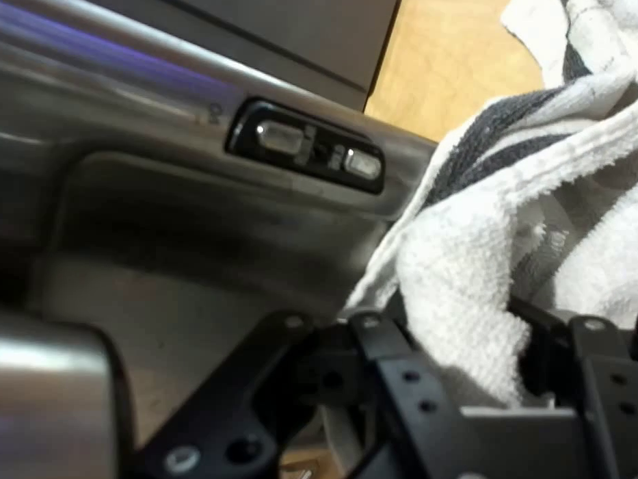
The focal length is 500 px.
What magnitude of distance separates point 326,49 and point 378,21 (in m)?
0.051

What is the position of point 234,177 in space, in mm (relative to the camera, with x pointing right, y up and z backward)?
(-23, 17, -138)

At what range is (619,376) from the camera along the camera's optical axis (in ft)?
0.301

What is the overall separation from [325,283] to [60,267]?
0.079 m

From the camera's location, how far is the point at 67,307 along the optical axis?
13.2 cm

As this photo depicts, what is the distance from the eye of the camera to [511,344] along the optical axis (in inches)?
4.97

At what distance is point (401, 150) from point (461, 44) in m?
0.190

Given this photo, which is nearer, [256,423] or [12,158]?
[256,423]

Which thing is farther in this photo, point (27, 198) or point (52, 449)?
point (27, 198)

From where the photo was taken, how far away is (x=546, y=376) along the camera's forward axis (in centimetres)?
12.2

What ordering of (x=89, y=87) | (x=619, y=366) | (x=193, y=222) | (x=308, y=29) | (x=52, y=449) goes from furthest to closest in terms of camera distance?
1. (x=308, y=29)
2. (x=193, y=222)
3. (x=89, y=87)
4. (x=619, y=366)
5. (x=52, y=449)

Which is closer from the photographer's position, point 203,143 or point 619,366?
point 619,366

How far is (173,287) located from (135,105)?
0.051 metres

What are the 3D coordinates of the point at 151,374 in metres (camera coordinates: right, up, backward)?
(-0.050, -0.041, -0.155)

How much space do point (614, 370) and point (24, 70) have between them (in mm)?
135

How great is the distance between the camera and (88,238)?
128 millimetres

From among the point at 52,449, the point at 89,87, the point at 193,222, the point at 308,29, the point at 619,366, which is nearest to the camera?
the point at 52,449

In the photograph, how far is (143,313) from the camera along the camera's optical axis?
0.144m

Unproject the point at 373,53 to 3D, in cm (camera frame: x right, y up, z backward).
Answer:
(4.1, 14.0, -37.7)

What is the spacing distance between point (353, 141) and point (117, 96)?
0.066 metres

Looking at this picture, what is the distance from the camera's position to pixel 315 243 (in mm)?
160

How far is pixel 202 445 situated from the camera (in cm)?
8.5

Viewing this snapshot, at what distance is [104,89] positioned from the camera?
0.118 meters
